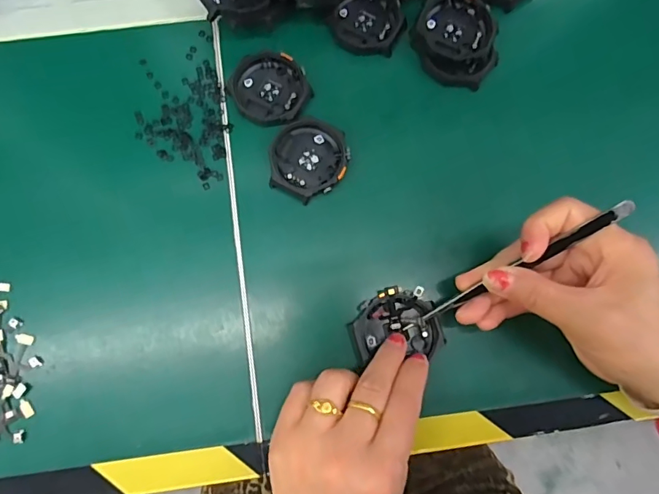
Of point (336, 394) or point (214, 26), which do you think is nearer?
point (336, 394)

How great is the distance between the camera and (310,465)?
225 mm

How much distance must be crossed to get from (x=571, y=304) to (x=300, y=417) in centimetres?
14.7

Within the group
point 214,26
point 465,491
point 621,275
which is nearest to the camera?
point 621,275

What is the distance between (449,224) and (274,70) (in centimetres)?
69.8

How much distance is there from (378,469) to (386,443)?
0.012 m

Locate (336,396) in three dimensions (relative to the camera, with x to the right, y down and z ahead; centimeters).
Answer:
(0.3, 7.6, 24.1)

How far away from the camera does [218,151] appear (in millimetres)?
305

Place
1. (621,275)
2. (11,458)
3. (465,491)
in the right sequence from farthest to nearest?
(465,491), (11,458), (621,275)

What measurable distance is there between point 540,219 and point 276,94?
18.3cm

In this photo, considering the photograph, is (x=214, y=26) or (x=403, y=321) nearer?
(x=403, y=321)

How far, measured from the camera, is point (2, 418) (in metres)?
0.267

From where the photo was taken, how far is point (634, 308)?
0.234m

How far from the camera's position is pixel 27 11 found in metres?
0.317

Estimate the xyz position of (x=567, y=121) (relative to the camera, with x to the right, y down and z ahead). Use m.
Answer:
(0.377, -0.200, 0.759)

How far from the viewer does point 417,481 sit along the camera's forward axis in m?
0.448

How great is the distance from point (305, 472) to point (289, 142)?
19.5 cm

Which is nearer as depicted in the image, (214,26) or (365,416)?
(365,416)

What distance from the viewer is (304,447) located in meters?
0.230

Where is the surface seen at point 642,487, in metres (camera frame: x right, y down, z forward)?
(0.659, 0.508, 1.023)

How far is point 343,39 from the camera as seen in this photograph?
32.0 centimetres

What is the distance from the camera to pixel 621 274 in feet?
0.779

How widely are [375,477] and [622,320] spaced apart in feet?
0.460
